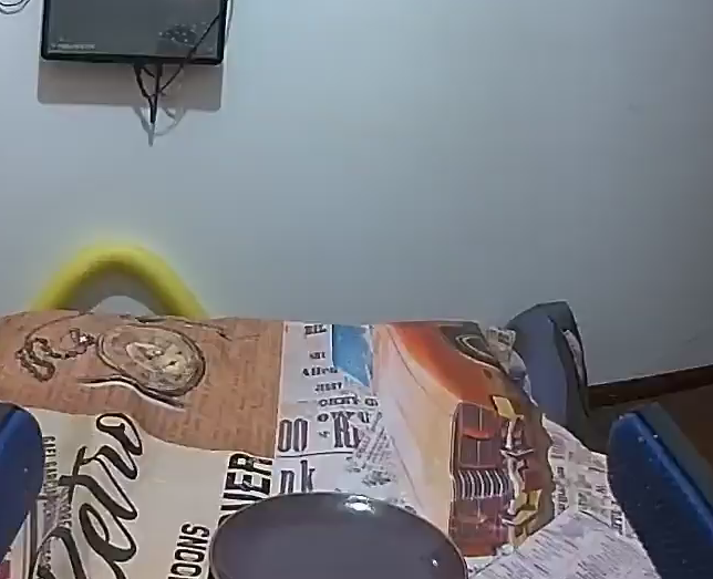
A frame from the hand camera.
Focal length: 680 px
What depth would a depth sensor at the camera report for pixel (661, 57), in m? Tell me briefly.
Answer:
The depth is 1.80 meters.
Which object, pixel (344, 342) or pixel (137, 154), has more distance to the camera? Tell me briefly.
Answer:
Pixel (137, 154) is farther.
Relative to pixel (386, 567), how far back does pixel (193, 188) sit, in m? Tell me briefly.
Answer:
Approximately 0.99 meters.
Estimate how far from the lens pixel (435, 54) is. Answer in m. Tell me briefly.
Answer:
Maybe 1.59 meters.
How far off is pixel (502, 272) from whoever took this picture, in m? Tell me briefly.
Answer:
Its depth is about 1.83 meters.
